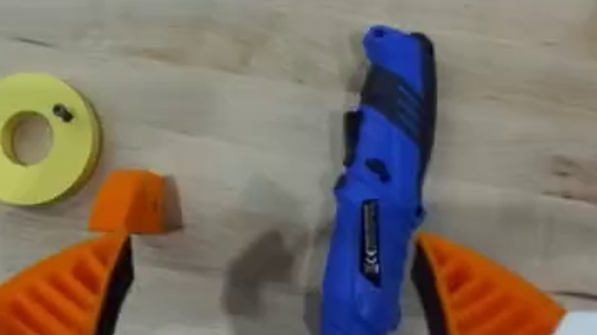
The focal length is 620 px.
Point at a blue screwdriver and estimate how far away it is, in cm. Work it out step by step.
Position in the image: (389, 127)
Endpoints: (337, 206), (422, 218)
Apparent size = √((422 − 337)² + (218 − 206)²) = 86 px
True size ≈ 5.2 cm
Distance = focal length × true size ÷ apparent size = 620 × 5.2 ÷ 86 = 37.5 cm
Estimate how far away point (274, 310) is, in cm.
40.1
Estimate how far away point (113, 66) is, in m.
0.422
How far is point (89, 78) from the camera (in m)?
0.423
